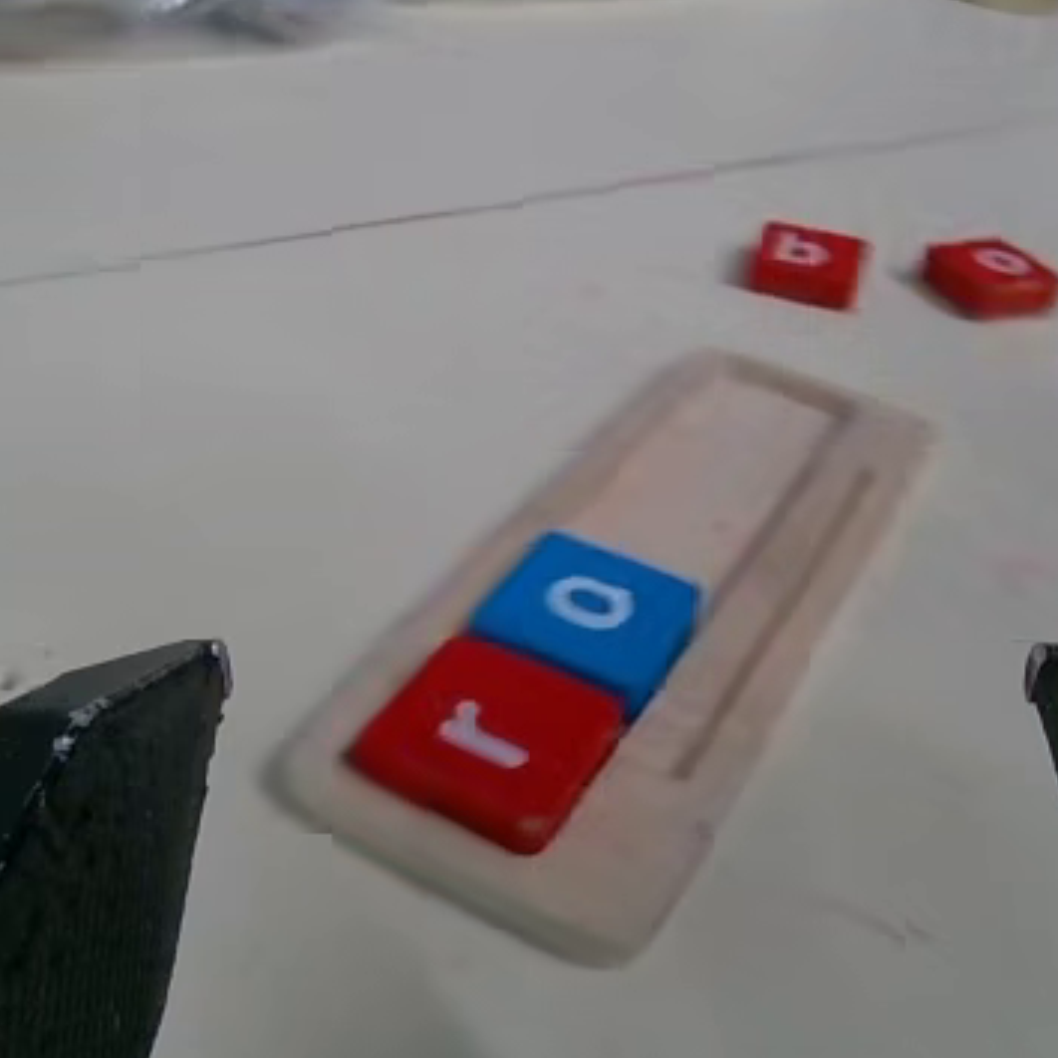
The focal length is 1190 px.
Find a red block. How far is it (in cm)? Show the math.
Position in the image: (494, 742)
Edge pixels: (401, 694), (583, 784)
Span in the image = √((583 − 401)² + (784 − 694)²) = 203 px
True span ≈ 3.1 cm
Depth = focal length × true span / span in the image = 1190 × 3.1 / 203 = 18.2 cm
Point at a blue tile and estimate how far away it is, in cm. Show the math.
Position in the image: (605, 617)
Edge pixels: (513, 572), (675, 656)
Span in the image = √((675 − 513)² + (656 − 572)²) = 182 px
True span ≈ 3.2 cm
Depth = focal length × true span / span in the image = 1190 × 3.2 / 182 = 20.9 cm
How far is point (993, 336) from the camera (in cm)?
32.1
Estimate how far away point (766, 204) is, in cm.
37.4
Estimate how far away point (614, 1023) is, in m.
0.150
